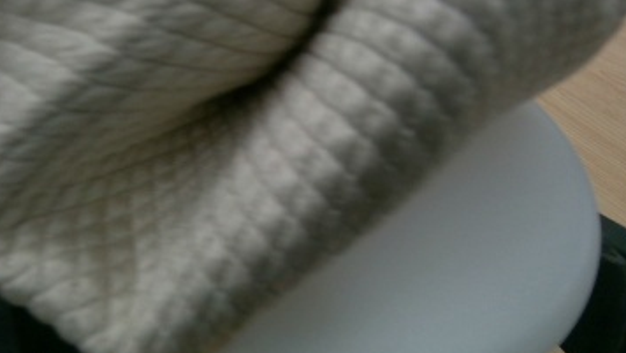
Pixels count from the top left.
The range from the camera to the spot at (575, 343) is 3.1 inches.
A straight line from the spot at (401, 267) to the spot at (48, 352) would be 2.4 inches long.
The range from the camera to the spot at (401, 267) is 2.5 inches.
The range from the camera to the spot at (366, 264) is 2.5 inches.
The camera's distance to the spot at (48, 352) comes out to 2.4 inches.
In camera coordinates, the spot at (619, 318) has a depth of 2.7 inches.
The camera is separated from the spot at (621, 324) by 2.7 inches.
